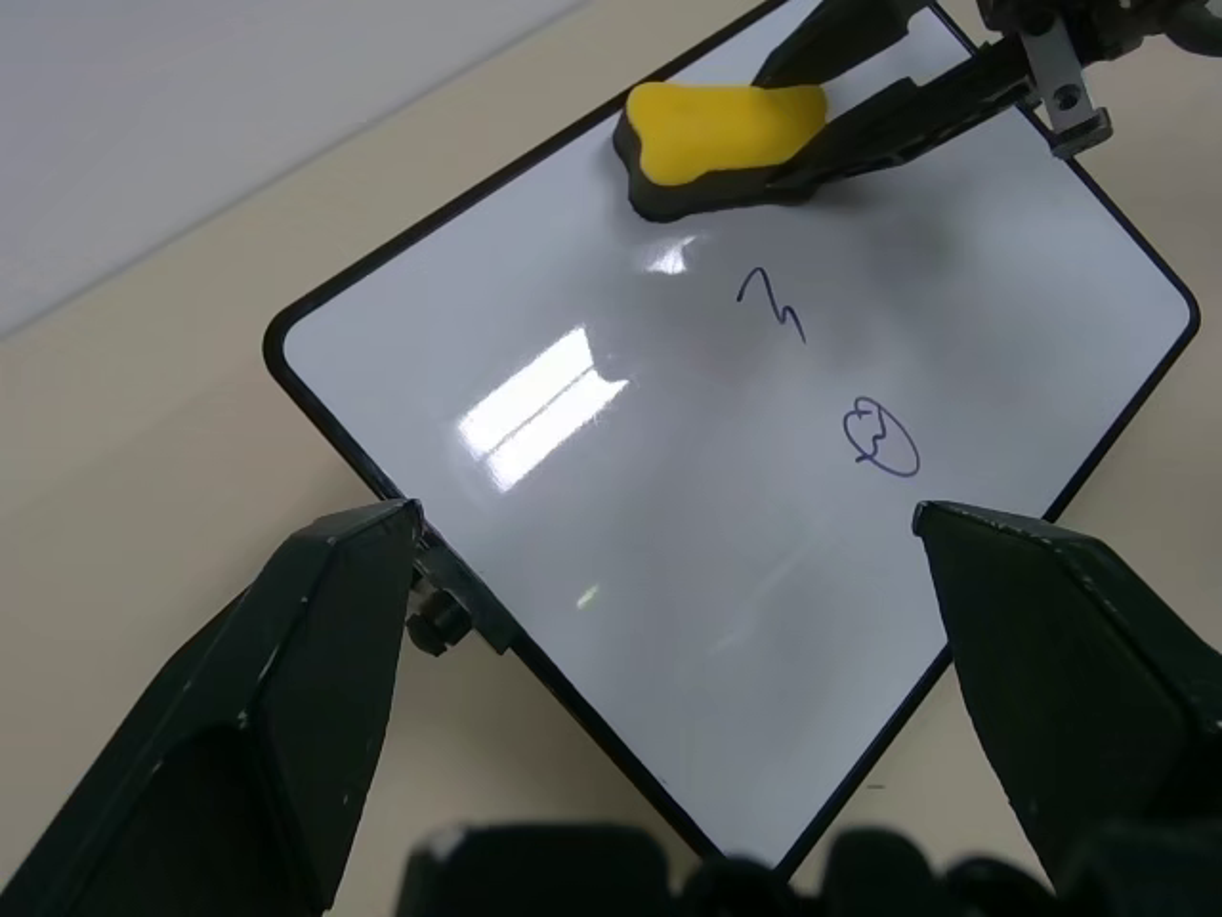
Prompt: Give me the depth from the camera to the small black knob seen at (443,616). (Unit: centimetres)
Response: 18.2

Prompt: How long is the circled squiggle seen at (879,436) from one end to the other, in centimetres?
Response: 2.9

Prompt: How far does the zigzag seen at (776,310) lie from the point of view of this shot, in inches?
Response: 9.3

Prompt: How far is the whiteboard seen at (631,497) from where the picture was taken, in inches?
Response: 8.2

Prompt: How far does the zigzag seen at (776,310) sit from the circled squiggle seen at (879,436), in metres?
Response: 0.051

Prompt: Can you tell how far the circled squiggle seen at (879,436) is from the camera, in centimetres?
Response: 23.5

